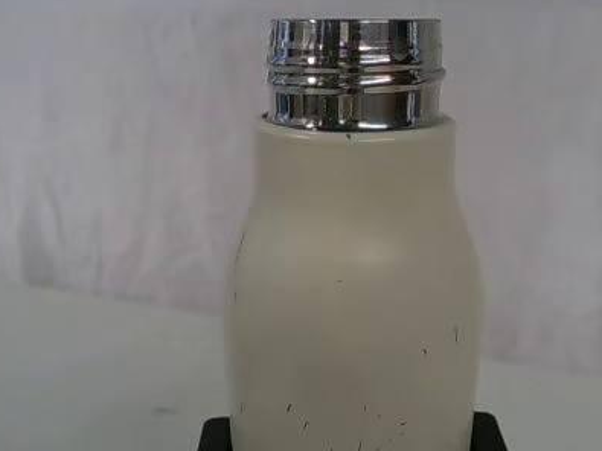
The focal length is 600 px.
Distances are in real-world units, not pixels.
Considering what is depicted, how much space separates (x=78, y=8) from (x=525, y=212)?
0.493 metres

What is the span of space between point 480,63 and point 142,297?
439 mm

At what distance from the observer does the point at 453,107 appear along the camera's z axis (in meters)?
0.532

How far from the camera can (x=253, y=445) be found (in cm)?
14.6

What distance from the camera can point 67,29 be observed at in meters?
0.642

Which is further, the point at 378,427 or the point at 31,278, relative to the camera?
the point at 31,278

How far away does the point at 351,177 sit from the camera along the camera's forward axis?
0.123 m

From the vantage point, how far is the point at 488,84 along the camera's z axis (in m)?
0.519

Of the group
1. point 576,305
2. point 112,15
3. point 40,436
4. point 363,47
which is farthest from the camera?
point 112,15

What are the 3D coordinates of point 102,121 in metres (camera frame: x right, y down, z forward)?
(-0.210, -0.111, 0.651)

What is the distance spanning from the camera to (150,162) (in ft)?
2.110

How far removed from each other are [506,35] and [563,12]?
48 mm

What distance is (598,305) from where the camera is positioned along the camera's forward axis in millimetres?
530

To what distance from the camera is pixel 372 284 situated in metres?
0.125

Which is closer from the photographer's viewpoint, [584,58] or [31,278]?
[584,58]

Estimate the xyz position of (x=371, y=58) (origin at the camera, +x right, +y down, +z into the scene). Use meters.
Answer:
(0.014, -0.033, 0.119)

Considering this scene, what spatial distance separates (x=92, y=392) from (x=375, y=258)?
1.290 feet

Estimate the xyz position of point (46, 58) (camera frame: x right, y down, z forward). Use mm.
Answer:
(-272, -179, 657)

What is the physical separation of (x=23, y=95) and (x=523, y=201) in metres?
0.540

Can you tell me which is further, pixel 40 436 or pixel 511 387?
pixel 511 387

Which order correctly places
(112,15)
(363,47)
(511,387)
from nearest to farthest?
(363,47) → (511,387) → (112,15)

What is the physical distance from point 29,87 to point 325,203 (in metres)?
0.640

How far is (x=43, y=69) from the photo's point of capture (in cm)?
66.1
